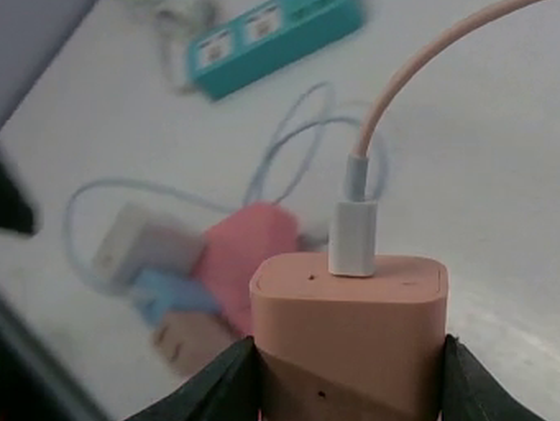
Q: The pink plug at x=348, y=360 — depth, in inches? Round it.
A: About 5in from the camera.
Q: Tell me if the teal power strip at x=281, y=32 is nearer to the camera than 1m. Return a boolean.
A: True
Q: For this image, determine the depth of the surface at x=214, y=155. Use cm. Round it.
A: It's roughly 58cm from the lens.
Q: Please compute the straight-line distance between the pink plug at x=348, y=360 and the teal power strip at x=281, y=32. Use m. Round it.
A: Roughly 0.46m in a straight line.
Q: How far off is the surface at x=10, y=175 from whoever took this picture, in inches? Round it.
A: The surface at x=10, y=175 sits about 12in away.
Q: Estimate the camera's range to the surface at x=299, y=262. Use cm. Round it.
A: 15cm or so.
